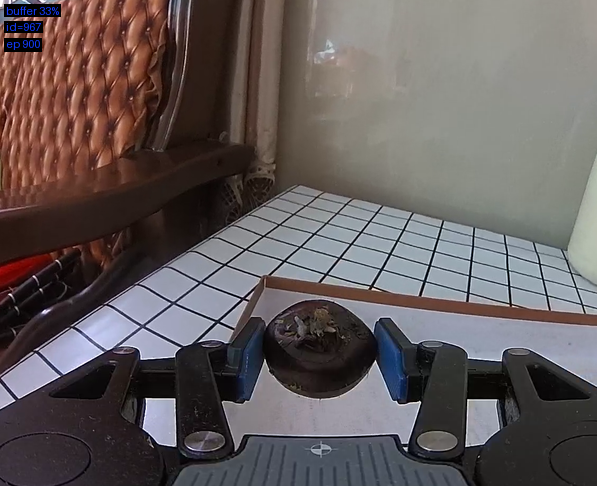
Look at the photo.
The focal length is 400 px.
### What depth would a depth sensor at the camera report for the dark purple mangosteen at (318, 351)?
5.0 inches

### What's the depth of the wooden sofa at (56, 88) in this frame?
22.4 inches

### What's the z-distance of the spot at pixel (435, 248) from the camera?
18.4 inches

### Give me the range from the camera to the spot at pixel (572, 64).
16.5 inches

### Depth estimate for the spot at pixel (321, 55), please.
22.9 inches

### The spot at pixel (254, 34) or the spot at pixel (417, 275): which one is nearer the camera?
The spot at pixel (417, 275)

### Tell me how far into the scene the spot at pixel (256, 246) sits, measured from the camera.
17.2 inches

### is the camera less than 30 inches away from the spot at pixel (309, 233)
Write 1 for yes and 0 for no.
1

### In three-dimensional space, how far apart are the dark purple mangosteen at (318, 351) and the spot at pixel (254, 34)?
22.6 inches

